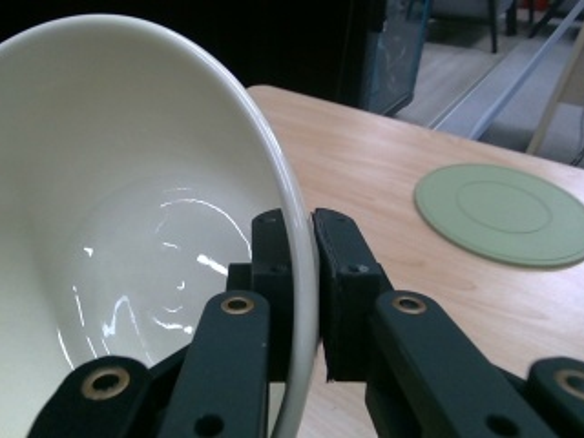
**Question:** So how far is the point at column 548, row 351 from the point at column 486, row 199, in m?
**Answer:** 0.168

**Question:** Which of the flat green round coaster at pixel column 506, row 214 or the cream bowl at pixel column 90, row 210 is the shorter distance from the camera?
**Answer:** cream bowl

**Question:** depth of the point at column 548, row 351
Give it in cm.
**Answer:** 27.7

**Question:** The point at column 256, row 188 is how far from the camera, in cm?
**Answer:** 14.2

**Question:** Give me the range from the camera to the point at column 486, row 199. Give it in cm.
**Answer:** 40.4

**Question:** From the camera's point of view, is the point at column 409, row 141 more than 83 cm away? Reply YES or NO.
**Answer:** NO

